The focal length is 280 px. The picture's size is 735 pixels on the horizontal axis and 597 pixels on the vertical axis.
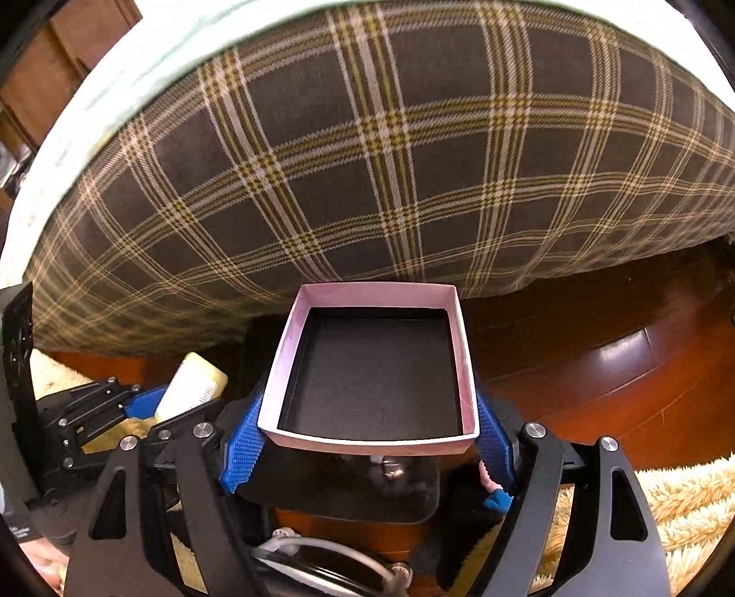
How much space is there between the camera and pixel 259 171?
7.7 centimetres

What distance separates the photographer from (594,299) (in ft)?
1.288

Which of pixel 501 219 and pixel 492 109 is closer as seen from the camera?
pixel 492 109

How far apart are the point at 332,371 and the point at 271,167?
0.266 feet

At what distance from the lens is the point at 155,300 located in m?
0.134

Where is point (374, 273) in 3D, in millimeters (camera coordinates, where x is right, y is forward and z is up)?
(4, 131, 13)

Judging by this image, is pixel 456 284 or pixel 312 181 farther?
pixel 456 284

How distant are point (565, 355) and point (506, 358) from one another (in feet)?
0.369

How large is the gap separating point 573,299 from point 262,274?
49.7cm

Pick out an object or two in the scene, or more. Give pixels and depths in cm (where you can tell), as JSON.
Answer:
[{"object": "bottle", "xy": [192, 385]}, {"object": "dark wooden floor", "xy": [597, 358], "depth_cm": 36.4}, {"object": "white cable", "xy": [322, 543]}, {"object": "shallow pink box", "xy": [381, 290], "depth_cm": 13.3}]

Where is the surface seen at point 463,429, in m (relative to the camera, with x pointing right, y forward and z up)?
(0.034, 0.088, -0.044)

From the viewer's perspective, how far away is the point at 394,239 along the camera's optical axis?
0.362ft

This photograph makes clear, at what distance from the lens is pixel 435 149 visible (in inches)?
2.95

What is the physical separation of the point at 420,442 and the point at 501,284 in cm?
12.7

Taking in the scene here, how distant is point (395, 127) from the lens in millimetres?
69

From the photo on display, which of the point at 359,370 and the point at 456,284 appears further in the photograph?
the point at 456,284

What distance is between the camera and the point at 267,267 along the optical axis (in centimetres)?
11.6

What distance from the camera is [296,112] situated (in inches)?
2.46
